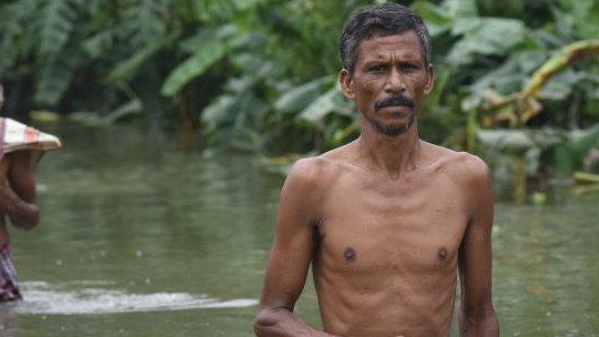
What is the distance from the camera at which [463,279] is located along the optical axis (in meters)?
5.68

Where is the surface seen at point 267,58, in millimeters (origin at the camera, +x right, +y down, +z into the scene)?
(-337, -1175, 21105)

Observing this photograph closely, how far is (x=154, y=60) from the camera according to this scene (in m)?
26.7

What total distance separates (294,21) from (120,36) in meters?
7.65

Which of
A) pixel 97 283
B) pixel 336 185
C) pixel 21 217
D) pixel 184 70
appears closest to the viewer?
pixel 336 185

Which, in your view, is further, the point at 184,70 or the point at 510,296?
the point at 184,70

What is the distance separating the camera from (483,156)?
1679cm

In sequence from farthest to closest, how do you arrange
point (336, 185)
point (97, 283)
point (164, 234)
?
point (164, 234), point (97, 283), point (336, 185)

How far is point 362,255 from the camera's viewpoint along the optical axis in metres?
5.57

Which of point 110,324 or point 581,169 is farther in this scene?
point 581,169

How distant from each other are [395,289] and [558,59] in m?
11.3

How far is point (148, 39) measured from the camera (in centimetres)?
2418

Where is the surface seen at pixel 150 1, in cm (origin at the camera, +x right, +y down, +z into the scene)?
(-182, -204, 2415)

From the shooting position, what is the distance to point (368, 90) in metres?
5.39

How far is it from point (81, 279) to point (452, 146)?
6.50m

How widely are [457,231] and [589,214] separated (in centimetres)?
841

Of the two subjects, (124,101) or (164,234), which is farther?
(124,101)

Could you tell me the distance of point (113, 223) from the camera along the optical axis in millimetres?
14322

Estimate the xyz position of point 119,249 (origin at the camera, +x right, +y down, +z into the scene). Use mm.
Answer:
(-1143, 517, 12521)

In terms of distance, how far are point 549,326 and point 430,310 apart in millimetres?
3613

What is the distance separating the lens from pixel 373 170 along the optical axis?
5606 mm

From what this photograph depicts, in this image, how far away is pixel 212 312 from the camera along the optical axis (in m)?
9.78

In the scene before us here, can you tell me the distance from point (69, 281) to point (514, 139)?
5.62 metres
